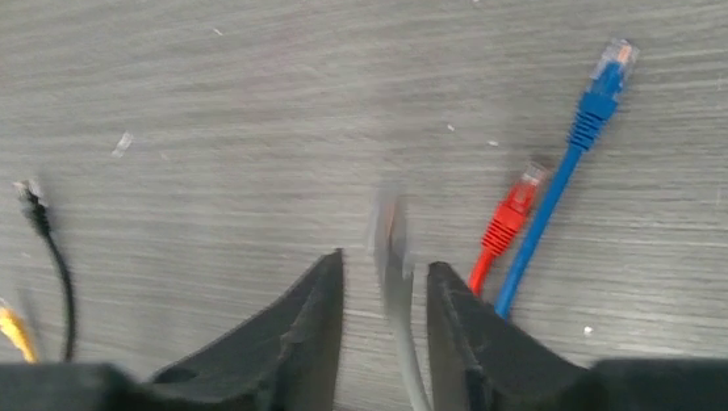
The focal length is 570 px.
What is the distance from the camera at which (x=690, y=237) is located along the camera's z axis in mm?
214

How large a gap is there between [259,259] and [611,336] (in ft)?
0.637

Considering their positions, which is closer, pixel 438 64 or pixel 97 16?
pixel 438 64

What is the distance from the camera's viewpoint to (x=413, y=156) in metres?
0.273

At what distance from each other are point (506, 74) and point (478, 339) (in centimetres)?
18.0

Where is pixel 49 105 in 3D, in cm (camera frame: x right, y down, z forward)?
(-22.8, -7.3, 42.2)

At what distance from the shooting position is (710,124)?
0.206 metres

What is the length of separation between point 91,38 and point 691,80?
1.183 ft

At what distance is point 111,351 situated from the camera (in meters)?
0.423

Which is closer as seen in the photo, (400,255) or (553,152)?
(553,152)

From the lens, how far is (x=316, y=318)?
0.101 meters

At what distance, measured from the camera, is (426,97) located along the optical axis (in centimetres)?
26.5

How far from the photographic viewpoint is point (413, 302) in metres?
0.284

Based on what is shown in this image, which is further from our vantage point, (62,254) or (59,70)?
(62,254)

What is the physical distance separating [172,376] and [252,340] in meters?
0.018

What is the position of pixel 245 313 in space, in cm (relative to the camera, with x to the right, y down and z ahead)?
(-7.1, 6.5, 34.6)

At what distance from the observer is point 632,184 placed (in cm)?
22.3

